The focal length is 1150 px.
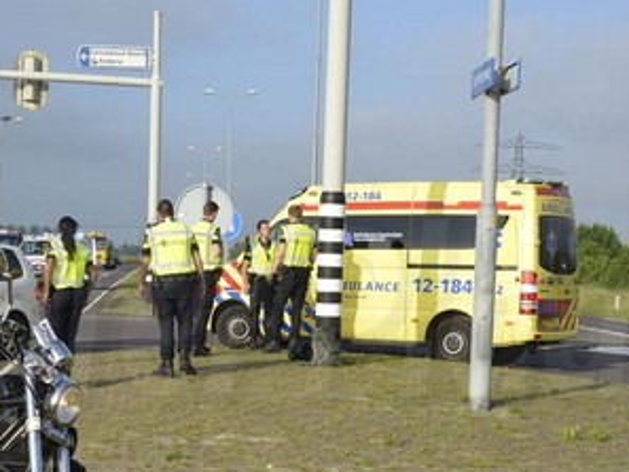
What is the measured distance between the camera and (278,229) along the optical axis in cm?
1814

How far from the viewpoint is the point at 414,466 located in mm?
7862

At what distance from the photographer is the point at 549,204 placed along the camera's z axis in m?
15.8

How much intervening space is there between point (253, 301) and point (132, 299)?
1986cm

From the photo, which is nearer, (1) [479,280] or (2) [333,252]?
(1) [479,280]

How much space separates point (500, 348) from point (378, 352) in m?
2.76

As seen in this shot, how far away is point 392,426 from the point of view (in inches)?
380

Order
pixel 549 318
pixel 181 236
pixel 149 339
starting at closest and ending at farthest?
pixel 181 236, pixel 549 318, pixel 149 339

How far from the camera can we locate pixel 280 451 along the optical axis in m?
8.30

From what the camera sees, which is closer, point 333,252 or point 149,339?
point 333,252

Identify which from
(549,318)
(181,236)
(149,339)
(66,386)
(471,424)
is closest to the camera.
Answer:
(66,386)

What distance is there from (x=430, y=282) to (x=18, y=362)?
500 inches

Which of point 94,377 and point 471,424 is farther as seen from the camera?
point 94,377

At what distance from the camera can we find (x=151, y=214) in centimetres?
2723

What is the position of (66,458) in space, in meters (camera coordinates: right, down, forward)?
(-0.87, 0.78, 3.94)

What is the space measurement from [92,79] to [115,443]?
1818cm

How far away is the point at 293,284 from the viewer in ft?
51.5

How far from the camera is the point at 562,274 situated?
16013 millimetres

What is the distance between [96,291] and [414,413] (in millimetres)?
33895

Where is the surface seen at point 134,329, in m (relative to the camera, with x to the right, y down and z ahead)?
(-3.59, 1.85, 22.74)

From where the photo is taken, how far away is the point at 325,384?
1239cm

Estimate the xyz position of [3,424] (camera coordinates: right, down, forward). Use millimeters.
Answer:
(-1135, 686, 4092)

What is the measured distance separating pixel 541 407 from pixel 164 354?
432cm
